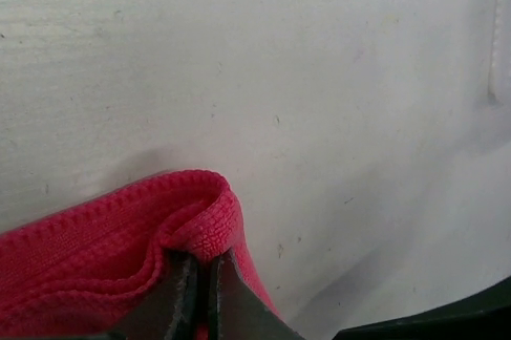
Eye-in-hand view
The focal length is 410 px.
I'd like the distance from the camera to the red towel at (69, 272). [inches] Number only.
5.0
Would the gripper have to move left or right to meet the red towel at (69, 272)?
left
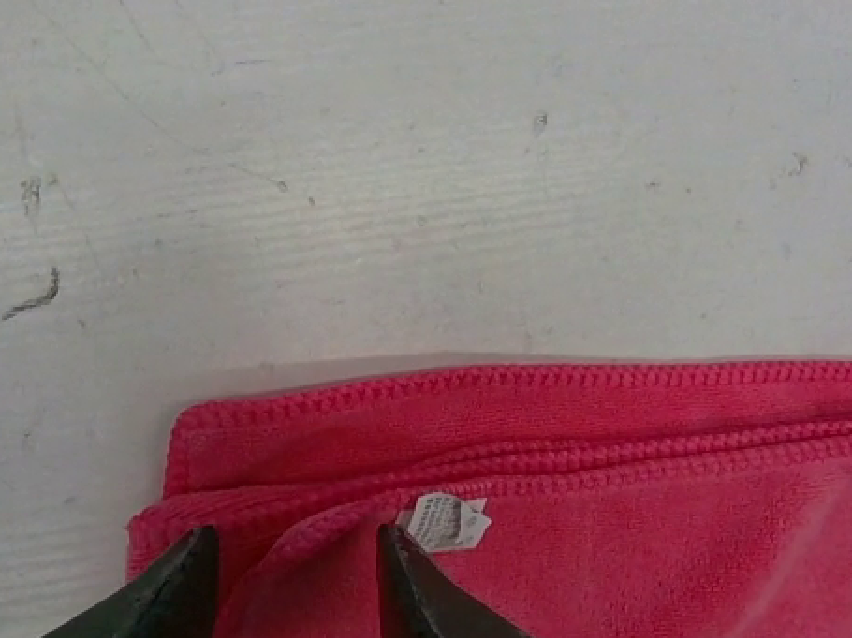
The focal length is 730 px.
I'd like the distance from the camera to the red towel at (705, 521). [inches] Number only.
7.6
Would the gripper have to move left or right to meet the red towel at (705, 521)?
right
